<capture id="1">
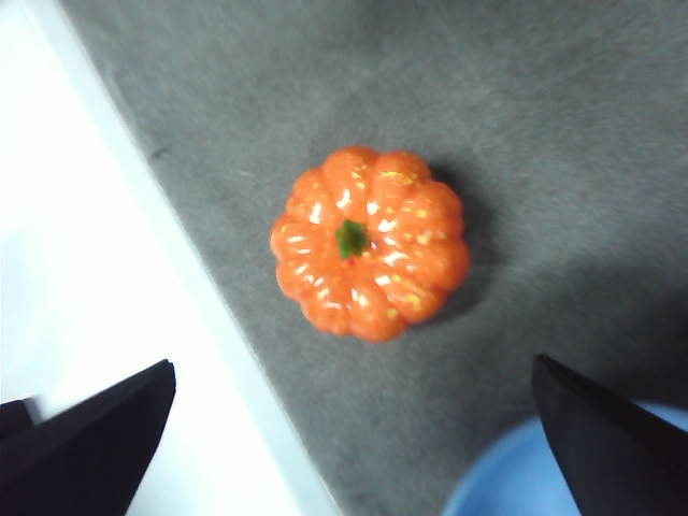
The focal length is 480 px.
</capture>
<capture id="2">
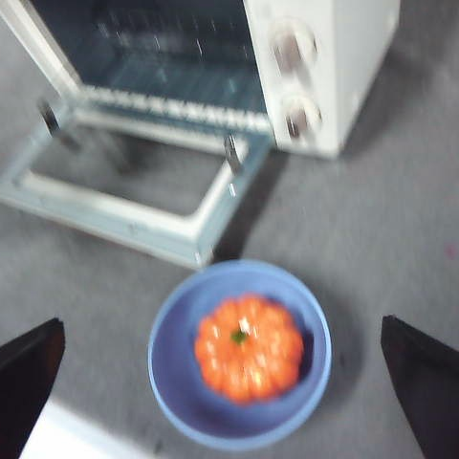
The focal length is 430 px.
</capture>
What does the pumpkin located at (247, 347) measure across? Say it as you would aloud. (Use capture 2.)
Eight centimetres

